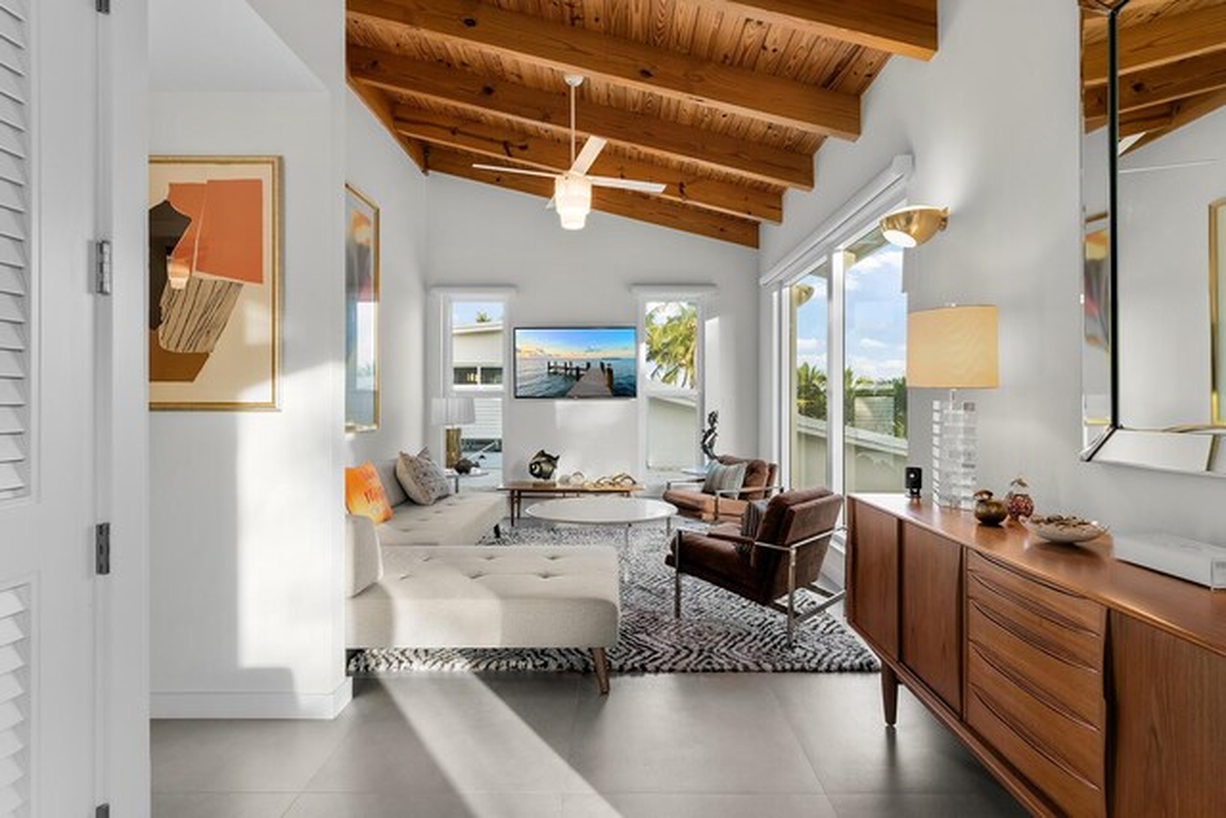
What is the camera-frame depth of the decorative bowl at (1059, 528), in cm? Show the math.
Edge pixels: (1025, 525), (1105, 530)
Physical size parallel to the image plane ≈ 20.7 cm
Apparent size = √((1105 − 1025)² + (530 − 525)²) = 80 px
Focal length ≈ 730 px
Depth = focal length × physical size ÷ apparent size = 730 × 20.7 ÷ 80 = 188.9 cm
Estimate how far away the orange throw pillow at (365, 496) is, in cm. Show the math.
Edge pixels: (370, 462), (371, 520)
Physical size parallel to the image plane ≈ 37.9 cm
Apparent size = √((371 − 370)² + (520 − 462)²) = 58 px
Depth = focal length × physical size ÷ apparent size = 730 × 37.9 ÷ 58 = 477.0 cm
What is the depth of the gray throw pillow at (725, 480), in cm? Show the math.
Edge pixels: (704, 480), (744, 477)
Physical size parallel to the image plane ≈ 34.4 cm
Apparent size = √((744 − 704)² + (480 − 477)²) = 40 px
Depth = focal length × physical size ÷ apparent size = 730 × 34.4 ÷ 40 = 627.8 cm
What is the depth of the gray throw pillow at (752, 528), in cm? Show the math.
Edge pixels: (759, 499), (740, 554)
Physical size parallel to the image plane ≈ 29.2 cm
Apparent size = √((759 − 740)² + (554 − 499)²) = 58 px
Depth = focal length × physical size ÷ apparent size = 730 × 29.2 ÷ 58 = 367.5 cm
